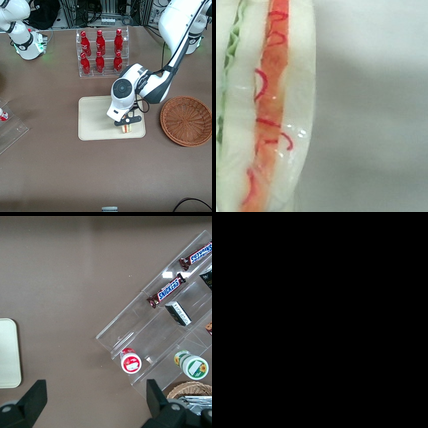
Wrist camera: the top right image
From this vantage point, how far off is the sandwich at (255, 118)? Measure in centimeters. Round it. 15
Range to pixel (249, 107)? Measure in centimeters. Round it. 15
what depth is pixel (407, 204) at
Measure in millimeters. 280
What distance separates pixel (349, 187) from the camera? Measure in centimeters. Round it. 27
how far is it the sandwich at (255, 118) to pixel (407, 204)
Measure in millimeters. 166
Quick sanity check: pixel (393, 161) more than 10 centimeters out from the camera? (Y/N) Y.
